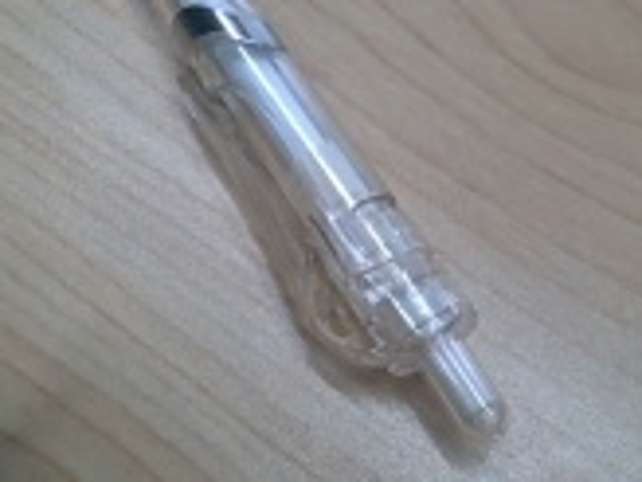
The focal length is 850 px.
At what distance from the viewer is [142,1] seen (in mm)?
128

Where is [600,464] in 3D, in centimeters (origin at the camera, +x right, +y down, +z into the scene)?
(3.2, 2.5, 9.5)

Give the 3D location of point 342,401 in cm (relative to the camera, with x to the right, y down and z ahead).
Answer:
(0.3, 1.9, 9.9)

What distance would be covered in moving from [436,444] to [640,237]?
3.8cm

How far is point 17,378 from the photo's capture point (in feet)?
0.330

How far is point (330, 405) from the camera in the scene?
0.324 ft

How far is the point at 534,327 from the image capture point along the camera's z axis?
0.103 m

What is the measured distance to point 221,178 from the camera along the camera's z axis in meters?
0.113

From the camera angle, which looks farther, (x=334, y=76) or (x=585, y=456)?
(x=334, y=76)

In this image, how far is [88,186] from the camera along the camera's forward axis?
0.113 metres

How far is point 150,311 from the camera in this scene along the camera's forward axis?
104 mm

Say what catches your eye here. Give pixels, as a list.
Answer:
- clear pen (283,150)

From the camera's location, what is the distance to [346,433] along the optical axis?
97 millimetres

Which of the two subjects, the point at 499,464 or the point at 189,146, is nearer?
the point at 499,464

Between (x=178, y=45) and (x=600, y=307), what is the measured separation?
6.7 centimetres

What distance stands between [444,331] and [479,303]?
12 millimetres

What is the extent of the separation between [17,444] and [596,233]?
0.075 meters
